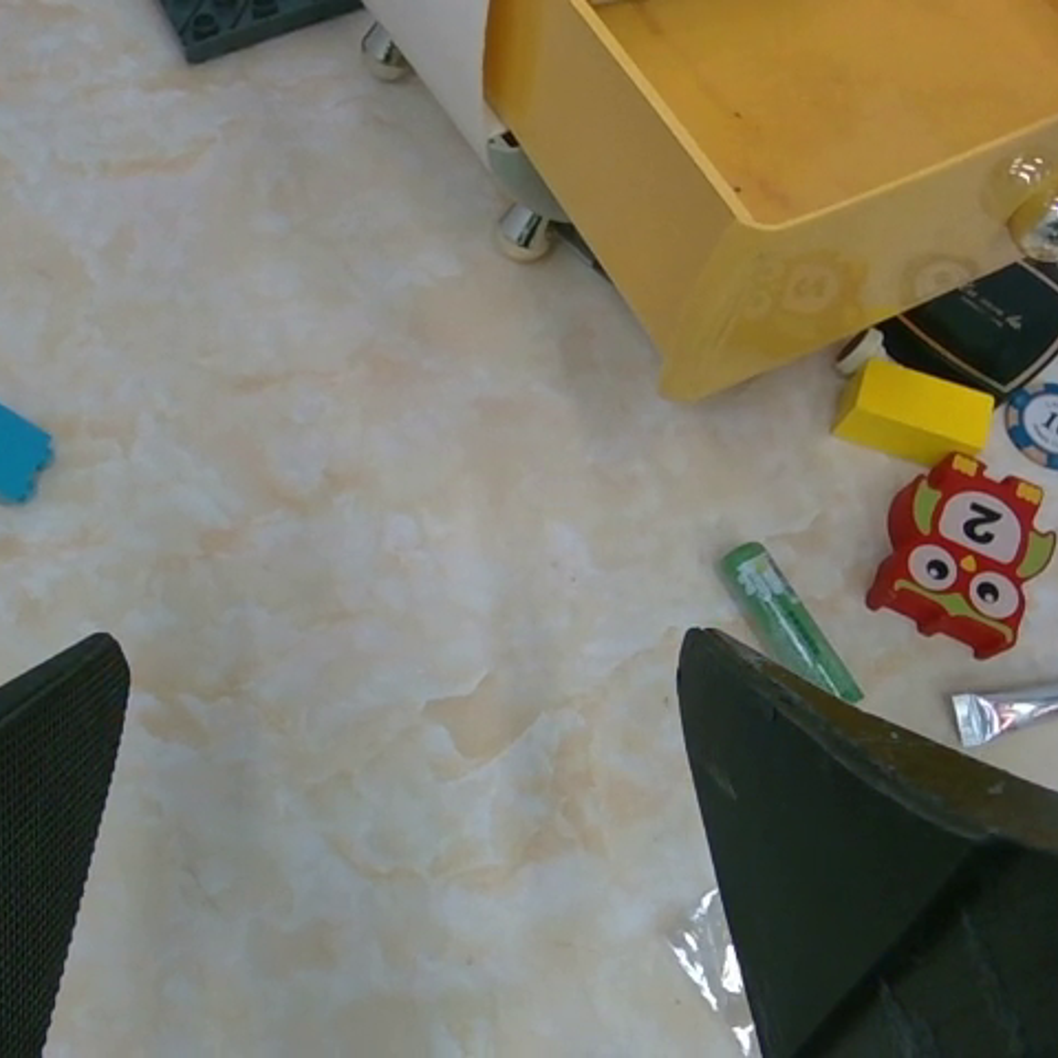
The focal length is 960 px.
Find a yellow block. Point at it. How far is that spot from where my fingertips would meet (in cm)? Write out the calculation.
Where the fingertips would meet: at (401, 653), depth ≈ 14.9 cm
Yellow block: at (913, 417), depth ≈ 36.8 cm
Ahead = object depth - fingertip depth = 36.8 - 14.9 = 21.9 cm
Right of the fingertips ≈ 19.9 cm
Down from the fingertips ≈ -6.3 cm
Distance = sqrt(ahead^2 + right^2 + down^2) = sqrt(21.9^2 + 19.9^2 + (-6.3)^2) = 30.3 cm
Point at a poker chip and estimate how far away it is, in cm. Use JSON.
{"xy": [1056, 419], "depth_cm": 38.9}
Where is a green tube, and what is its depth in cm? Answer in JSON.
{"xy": [792, 638], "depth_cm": 34.3}
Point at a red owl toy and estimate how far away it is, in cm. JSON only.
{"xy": [959, 567], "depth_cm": 35.0}
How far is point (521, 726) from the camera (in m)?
0.349
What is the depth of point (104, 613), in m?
0.368
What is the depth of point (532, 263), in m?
0.426
